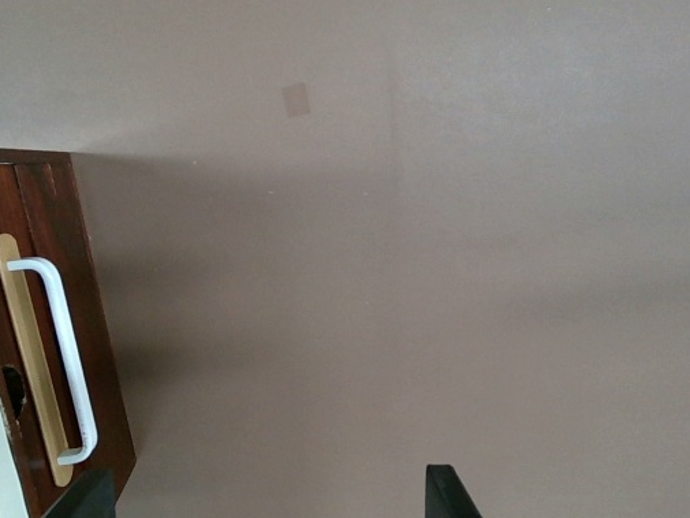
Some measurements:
Lining my fingers up with the white handle takes a sideways move of 7.3 in left.
In the gripper frame, the vertical correction needed to align with the white handle is 1.0 in up.
